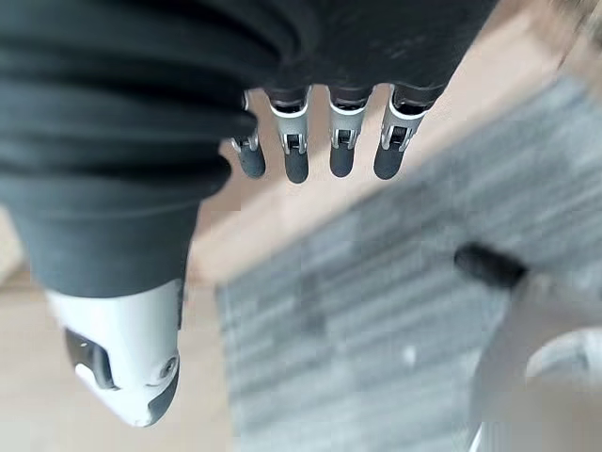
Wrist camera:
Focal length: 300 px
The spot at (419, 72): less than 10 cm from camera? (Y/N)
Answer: Y
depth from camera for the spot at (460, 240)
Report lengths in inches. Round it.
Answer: 22
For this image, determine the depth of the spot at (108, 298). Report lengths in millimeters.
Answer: 63
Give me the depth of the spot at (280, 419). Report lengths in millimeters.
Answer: 675
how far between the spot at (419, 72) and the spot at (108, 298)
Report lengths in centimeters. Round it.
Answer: 10
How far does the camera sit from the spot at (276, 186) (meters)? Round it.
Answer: 0.64
